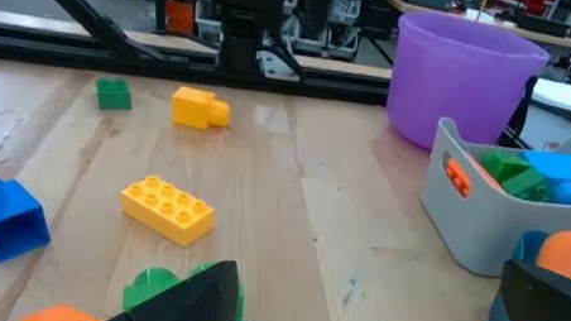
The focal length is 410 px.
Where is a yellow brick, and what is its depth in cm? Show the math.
Position in the image: (157, 204)
Opposite edges: (129, 187), (207, 232)
Apparent span = sqrt((207 - 129)^2 + (232 - 187)^2) = 90 px
True span: about 6.6 cm
Depth = focal length * true span / apparent span = 410 * 6.6 / 90 = 30.1 cm
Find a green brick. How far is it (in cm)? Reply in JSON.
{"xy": [113, 87], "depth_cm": 43.5}
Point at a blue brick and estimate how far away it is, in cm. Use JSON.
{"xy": [3, 209], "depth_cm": 24.9}
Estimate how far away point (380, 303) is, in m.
0.292
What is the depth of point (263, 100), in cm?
53.8
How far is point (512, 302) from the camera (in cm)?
10.0
